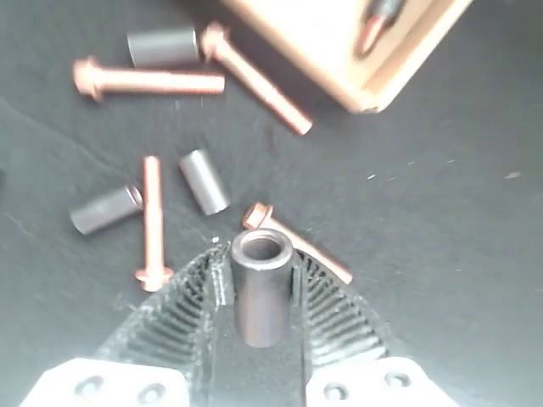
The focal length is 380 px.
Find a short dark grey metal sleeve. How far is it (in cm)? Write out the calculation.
Position in the image: (261, 297)
Opposite edges: (262, 229), (262, 347)
Size in the image = 347 - 229 = 118 px
Physical size: about 4.2 cm
Distance = focal length * physical size / size in the image = 380 * 4.2 / 118 = 13.5 cm
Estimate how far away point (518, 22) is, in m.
0.221
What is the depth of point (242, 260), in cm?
12.0
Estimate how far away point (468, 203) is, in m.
0.242
